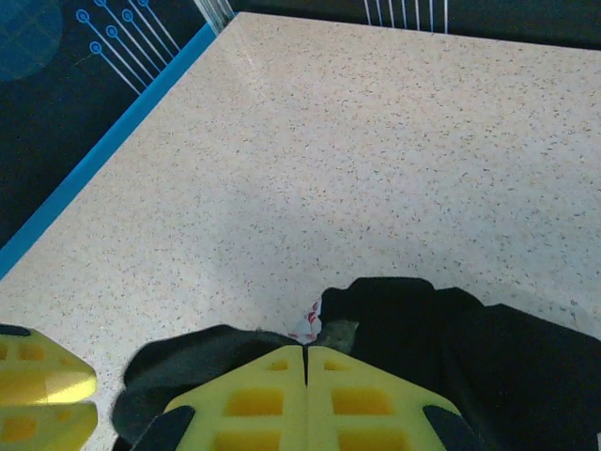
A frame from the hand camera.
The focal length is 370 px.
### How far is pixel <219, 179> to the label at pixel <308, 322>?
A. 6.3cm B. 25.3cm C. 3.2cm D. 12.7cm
B

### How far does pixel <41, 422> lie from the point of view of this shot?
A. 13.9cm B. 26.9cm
A

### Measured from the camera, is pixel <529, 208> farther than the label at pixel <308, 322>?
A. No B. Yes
B

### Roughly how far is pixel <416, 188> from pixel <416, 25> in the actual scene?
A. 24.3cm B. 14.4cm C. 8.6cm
A

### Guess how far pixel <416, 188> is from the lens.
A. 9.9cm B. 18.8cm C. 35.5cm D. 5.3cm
C

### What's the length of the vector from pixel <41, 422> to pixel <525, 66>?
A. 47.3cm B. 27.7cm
A

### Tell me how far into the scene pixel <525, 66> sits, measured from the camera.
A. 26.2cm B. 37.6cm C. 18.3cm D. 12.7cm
B

